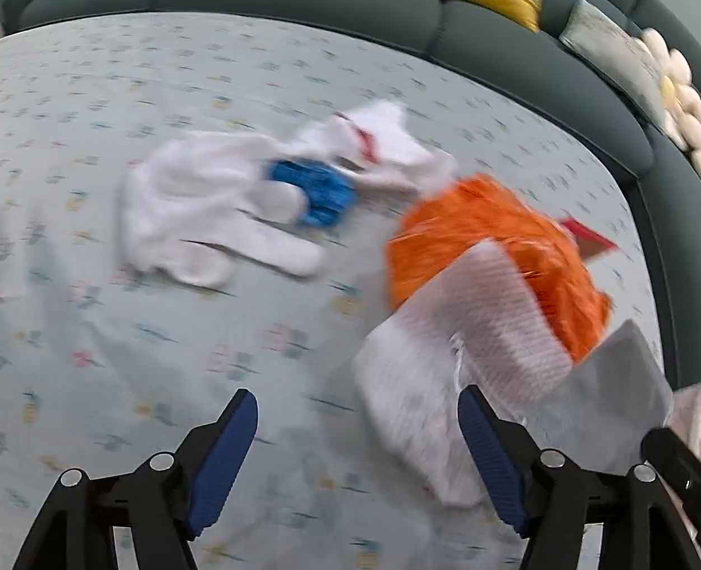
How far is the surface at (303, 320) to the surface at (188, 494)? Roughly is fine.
12 centimetres
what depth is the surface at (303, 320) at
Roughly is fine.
18 centimetres
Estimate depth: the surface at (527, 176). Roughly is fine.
28 centimetres
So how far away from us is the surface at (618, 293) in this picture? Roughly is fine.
25 centimetres
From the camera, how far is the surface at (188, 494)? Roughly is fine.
6 centimetres
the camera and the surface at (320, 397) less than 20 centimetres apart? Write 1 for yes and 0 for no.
1
